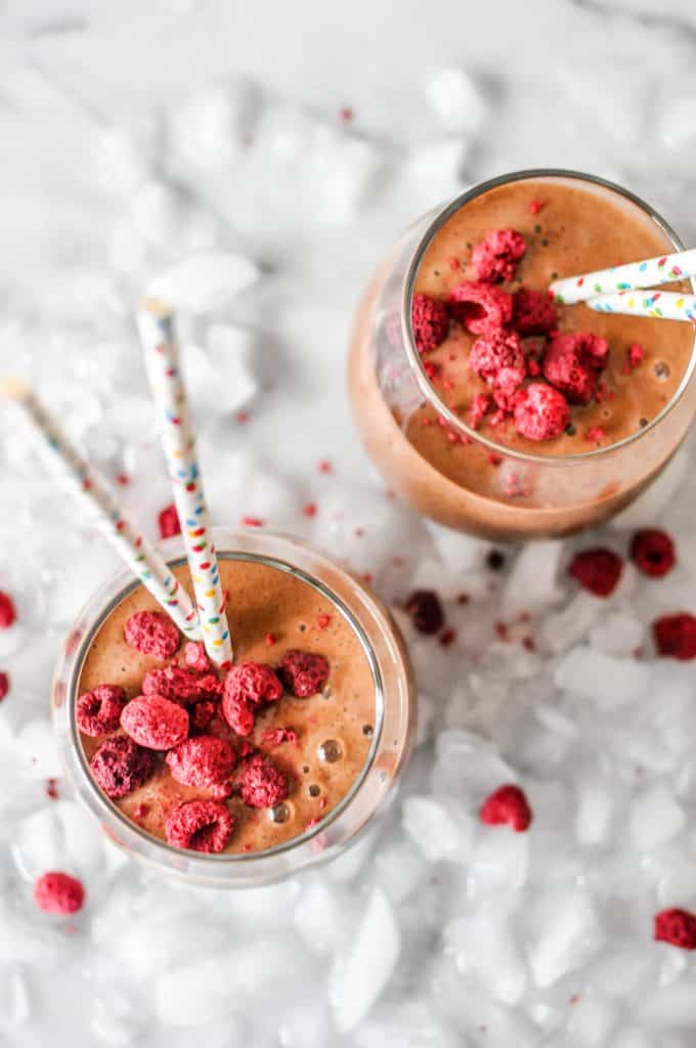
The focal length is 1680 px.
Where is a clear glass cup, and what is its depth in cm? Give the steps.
Pixel: (365, 783)
Edge pixels: (80, 798), (403, 651)
Apparent span = sqrt((403 - 80)^2 + (798 - 651)^2) = 355 px
True span ≈ 9.3 cm
Distance = focal length * true span / apparent span = 1680 * 9.3 / 355 = 44.0 cm
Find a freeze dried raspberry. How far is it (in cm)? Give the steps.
Pixel: (248, 694)
Edge pixels: (229, 727), (263, 664)
Apparent span = sqrt((263 - 229)^2 + (727 - 664)^2) = 72 px
True span ≈ 1.8 cm
Distance = focal length * true span / apparent span = 1680 * 1.8 / 72 = 42.0 cm
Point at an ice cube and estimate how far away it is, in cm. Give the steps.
Pixel: (364, 963)
Edge pixels: (340, 1033), (388, 900)
Apparent span = sqrt((388 - 340)^2 + (1033 - 900)^2) = 141 px
True span ≈ 4.1 cm
Distance = focal length * true span / apparent span = 1680 * 4.1 / 141 = 48.9 cm
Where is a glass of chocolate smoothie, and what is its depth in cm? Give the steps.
Pixel: (242, 722)
Edge pixels: (69, 769), (407, 664)
Apparent span = sqrt((407 - 69)^2 + (769 - 664)^2) = 354 px
True span ≈ 9.1 cm
Distance = focal length * true span / apparent span = 1680 * 9.1 / 354 = 43.2 cm
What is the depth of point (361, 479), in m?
0.513
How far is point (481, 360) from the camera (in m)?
0.434
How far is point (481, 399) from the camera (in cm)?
44.0
